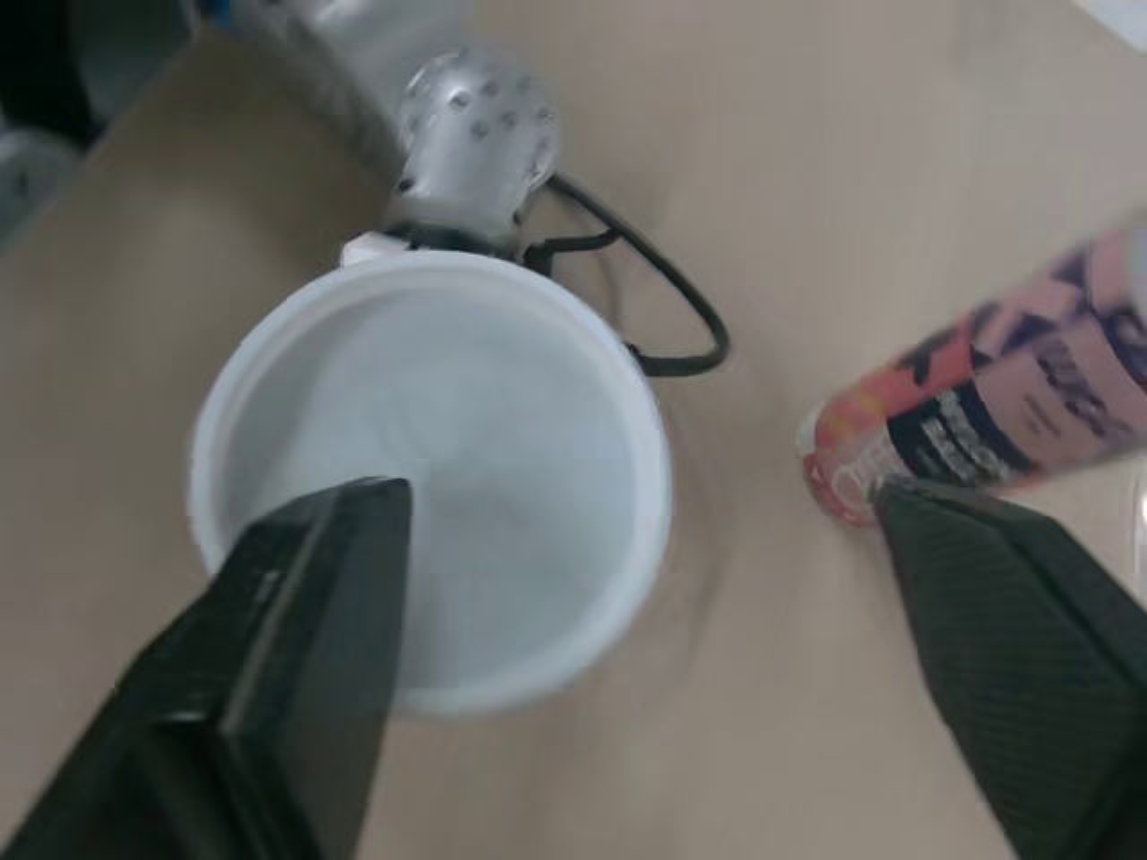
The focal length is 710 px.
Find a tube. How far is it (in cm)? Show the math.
Location: (977, 398)
Edge pixels: (960, 319), (1048, 475)
Size in pixels = √((1048 - 960)² + (475 - 319)²) = 179 px
True size ≈ 5.8 cm
Depth = focal length × true size / size in pixels = 710 × 5.8 / 179 = 23.0 cm
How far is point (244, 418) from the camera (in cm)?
9.9
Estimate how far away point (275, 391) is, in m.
0.102
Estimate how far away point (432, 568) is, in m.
0.103
